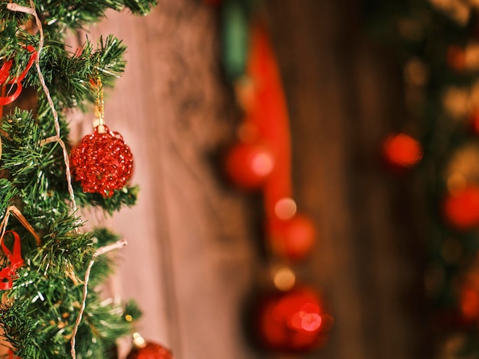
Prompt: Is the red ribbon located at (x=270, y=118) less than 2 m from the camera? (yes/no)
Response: yes

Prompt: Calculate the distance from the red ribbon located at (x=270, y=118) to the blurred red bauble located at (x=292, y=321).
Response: Somewhere around 0.232 m.

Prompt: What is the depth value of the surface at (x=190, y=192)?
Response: Depth: 0.836 m.

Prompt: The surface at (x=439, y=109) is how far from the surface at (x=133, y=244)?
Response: The distance is about 0.428 m.

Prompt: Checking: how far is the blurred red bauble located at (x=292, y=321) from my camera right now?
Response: Its depth is about 0.811 m.

